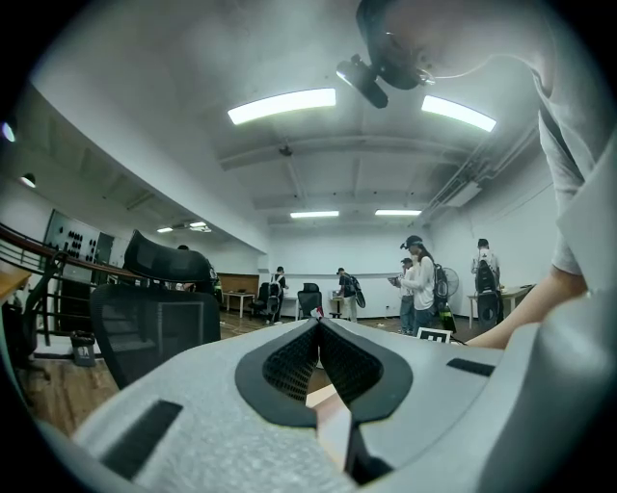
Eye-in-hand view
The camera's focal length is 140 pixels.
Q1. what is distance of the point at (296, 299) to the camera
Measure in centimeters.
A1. around 439 centimetres

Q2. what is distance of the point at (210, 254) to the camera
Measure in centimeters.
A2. around 515 centimetres

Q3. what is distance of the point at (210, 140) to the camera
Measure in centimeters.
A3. around 209 centimetres

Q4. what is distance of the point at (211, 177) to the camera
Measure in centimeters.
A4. around 236 centimetres

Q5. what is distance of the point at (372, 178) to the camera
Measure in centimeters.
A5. around 312 centimetres

